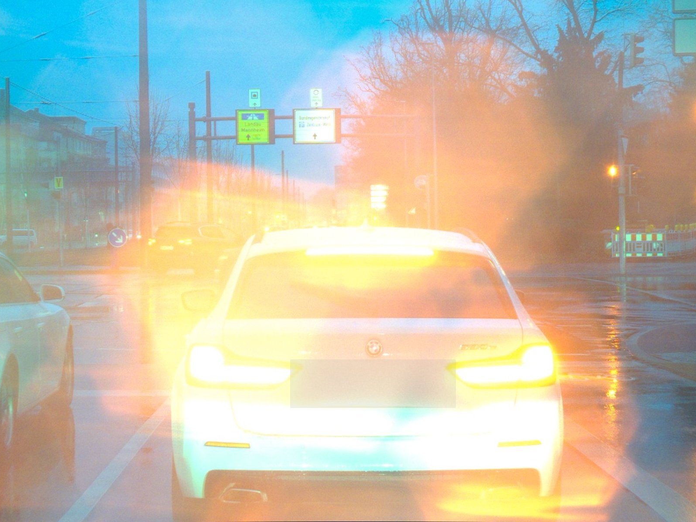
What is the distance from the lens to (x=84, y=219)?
48027 mm

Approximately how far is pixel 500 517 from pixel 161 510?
1.40 meters

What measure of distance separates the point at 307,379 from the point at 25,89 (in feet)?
155

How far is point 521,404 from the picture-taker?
6.24 meters

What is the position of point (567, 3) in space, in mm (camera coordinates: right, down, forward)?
(2947, -3438, 20049)

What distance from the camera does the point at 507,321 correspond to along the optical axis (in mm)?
6202

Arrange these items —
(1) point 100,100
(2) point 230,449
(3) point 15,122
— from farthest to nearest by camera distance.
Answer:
(3) point 15,122, (1) point 100,100, (2) point 230,449

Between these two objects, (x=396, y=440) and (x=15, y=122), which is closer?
(x=396, y=440)

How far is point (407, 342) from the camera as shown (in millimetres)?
6217

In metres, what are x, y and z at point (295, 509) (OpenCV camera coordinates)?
(-0.22, 1.02, 6.18)

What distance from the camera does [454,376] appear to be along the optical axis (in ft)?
20.6

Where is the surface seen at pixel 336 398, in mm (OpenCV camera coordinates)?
(-48, 566, 6203)

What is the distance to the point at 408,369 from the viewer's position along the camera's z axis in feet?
20.4

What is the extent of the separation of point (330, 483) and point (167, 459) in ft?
2.24

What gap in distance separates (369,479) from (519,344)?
2.77ft

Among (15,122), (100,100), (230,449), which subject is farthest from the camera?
(15,122)

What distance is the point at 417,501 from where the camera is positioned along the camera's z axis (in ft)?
20.3

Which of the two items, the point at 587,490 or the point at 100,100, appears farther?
the point at 100,100

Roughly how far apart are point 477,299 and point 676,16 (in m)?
14.4

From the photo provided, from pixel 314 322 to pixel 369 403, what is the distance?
409 mm

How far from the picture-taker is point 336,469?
616 centimetres

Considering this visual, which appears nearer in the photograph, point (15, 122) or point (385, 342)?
point (385, 342)

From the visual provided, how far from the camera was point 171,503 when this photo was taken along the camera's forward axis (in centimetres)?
615
